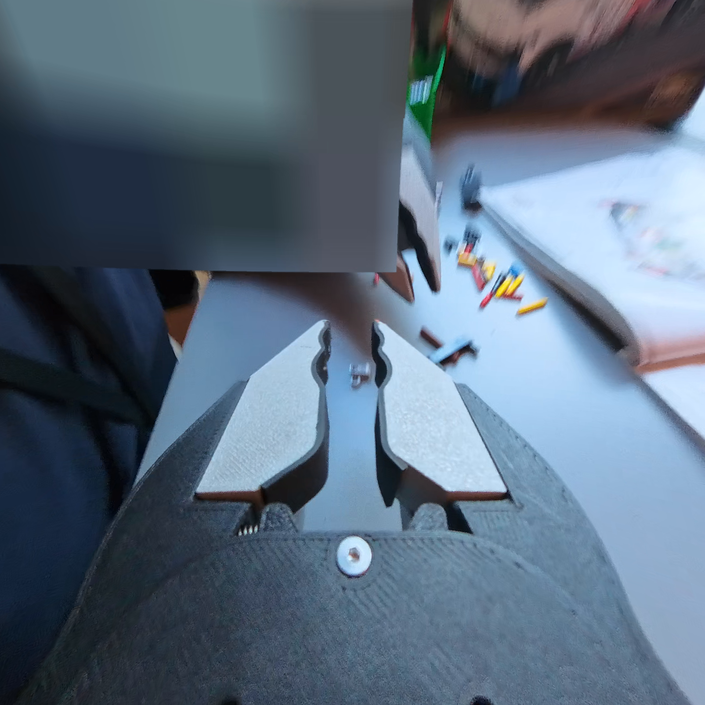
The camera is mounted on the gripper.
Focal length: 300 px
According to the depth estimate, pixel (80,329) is 18.8 cm from the camera.
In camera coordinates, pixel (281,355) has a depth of 10.8 cm.
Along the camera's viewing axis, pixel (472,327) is 23.1 cm out.
